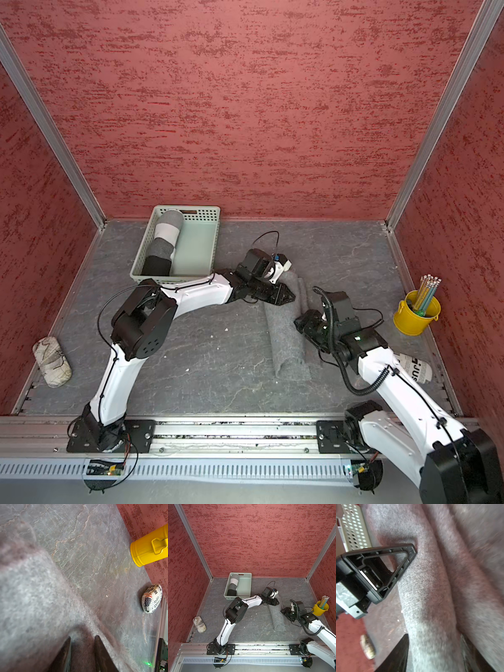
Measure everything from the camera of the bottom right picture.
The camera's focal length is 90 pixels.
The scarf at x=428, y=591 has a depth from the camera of 12.1 centimetres.
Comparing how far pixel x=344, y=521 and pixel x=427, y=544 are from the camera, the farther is pixel x=344, y=521.
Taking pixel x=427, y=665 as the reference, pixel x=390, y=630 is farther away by 31.0 centimetres.
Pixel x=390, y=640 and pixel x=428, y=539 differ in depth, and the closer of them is pixel x=428, y=539.
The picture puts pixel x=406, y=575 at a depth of 14.0 centimetres.
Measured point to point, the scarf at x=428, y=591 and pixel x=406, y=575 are 4.1 centimetres apart.
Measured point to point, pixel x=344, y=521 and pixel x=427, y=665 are 48.5 centimetres apart.
